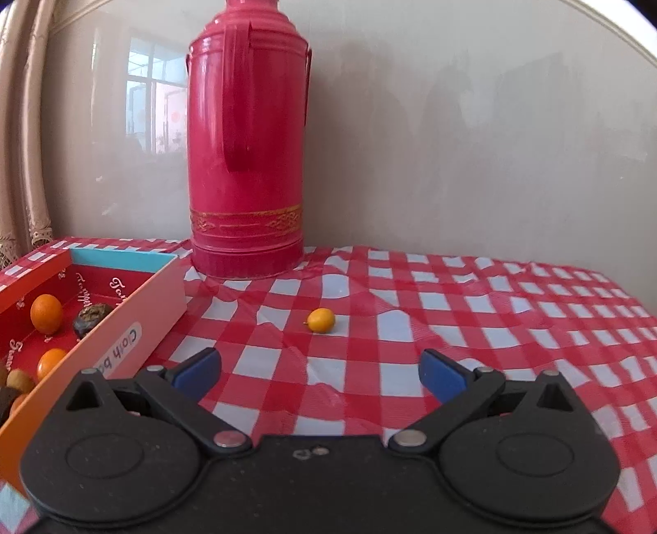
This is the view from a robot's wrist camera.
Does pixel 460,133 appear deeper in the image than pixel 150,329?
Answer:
Yes
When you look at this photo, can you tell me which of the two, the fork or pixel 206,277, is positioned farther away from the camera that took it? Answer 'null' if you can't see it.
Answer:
null
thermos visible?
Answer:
Yes
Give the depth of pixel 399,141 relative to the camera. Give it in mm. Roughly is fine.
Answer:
399
